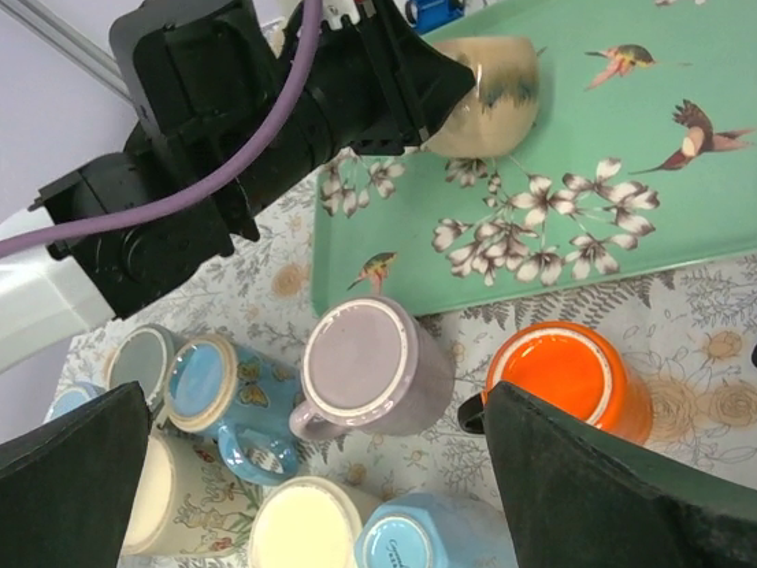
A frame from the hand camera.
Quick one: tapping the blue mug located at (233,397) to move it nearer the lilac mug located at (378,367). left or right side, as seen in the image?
Left.

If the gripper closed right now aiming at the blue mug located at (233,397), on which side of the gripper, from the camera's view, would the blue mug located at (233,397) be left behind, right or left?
Left.

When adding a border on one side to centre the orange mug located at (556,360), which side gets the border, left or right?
Right.

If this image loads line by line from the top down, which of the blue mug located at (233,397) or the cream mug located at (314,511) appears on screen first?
The blue mug.

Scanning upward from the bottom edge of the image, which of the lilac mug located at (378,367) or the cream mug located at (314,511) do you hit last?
The lilac mug.

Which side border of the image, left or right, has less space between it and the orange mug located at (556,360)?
Right.

